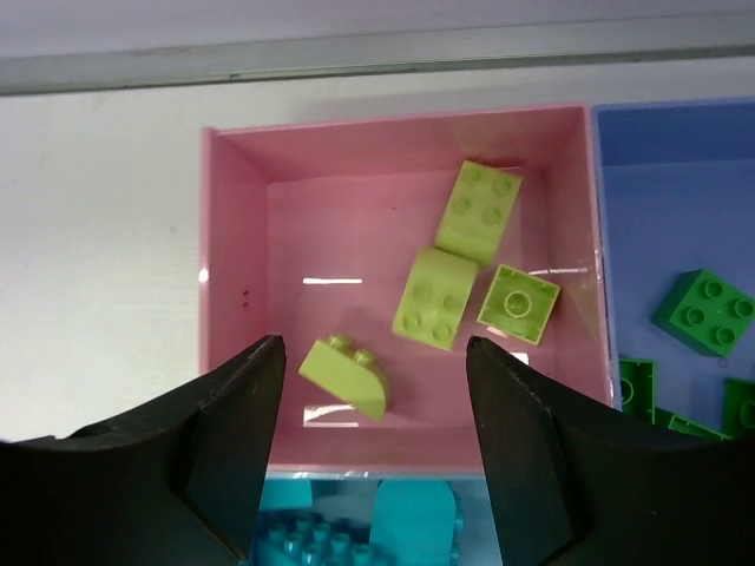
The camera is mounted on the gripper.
In which horizontal direction in the image should the gripper be moved to line up with the pink tray @ [321, 212]? Answer: left
In this shot, which object is closer to the gripper's fingertips, the green brick @ [703, 311] or the yellow-green lego @ [484, 197]? Answer: the yellow-green lego
When the pink tray @ [321, 212] is moved to the green brick @ [703, 311], is the motion up or down in the image? Answer: down
Moving 25 cm along the pointing direction, do the gripper's fingertips undershoot the pink tray @ [321, 212]? Answer: no
